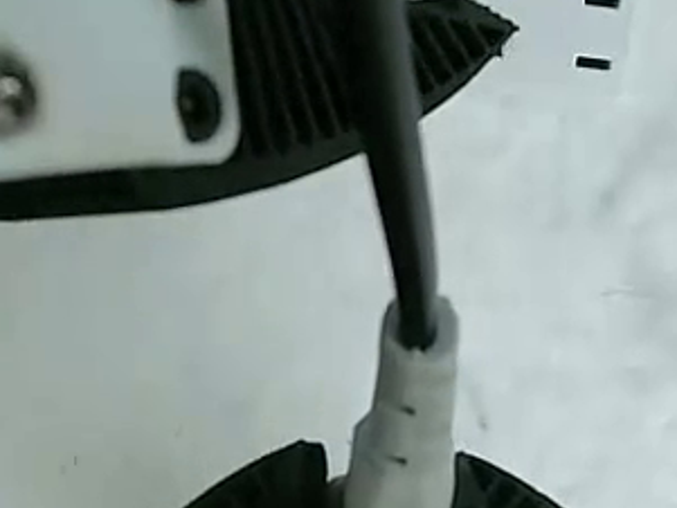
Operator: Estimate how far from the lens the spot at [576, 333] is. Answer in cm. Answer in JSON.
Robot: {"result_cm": 24.1}
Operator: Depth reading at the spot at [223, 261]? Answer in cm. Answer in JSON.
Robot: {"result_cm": 24.8}
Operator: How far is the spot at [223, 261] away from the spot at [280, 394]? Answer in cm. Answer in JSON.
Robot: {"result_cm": 3.5}
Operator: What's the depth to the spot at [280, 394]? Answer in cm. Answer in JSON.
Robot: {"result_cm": 25.2}
